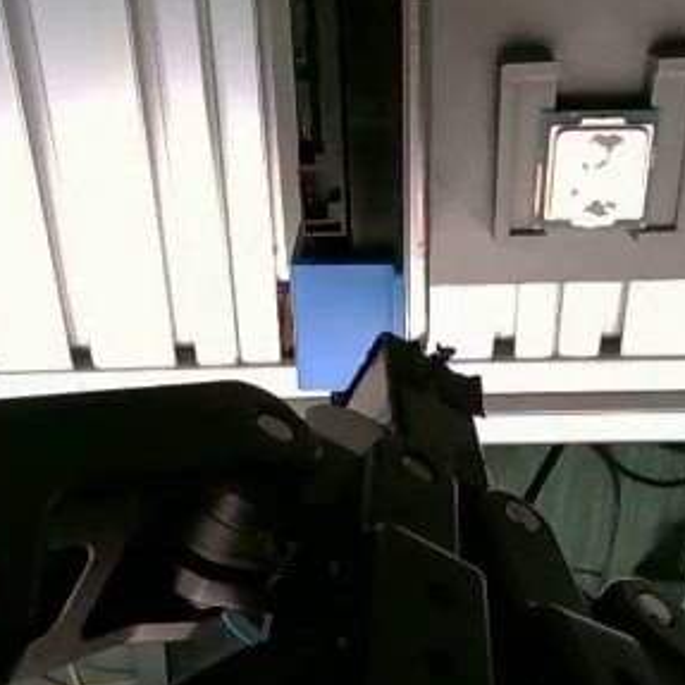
The physical width of the square processor chip seen at [600, 151] comes out to three centimetres.
The z-distance from the camera to the square processor chip seen at [600, 151] is thirty centimetres.
